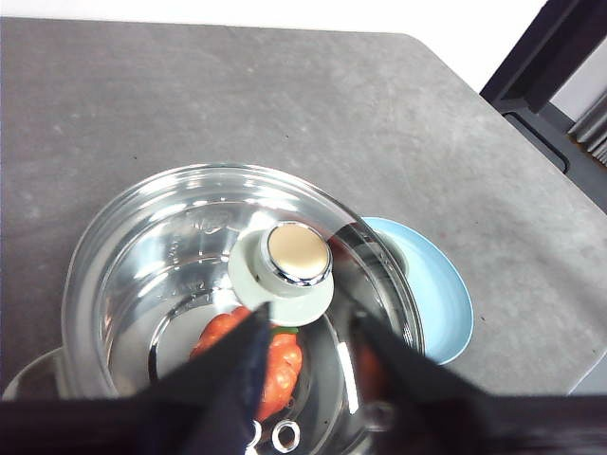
Tell me how far into the scene the spot at pixel [488, 147] sits, measured from the camera. No need to be exact. Write numbers in words. -> Eighty-six centimetres
Determine the additional camera distance of the spot at pixel [469, 366] over the spot at pixel [213, 383]. No need to be exact. Write numbers in words. -> Forty-two centimetres
Compare the depth of the lid knob at pixel [295, 253] and the spot at pixel [168, 102]. Which is farther? -> The spot at pixel [168, 102]
the depth at the spot at pixel [136, 37]? No need to be exact. Write numbers in words. -> Sixty-six centimetres
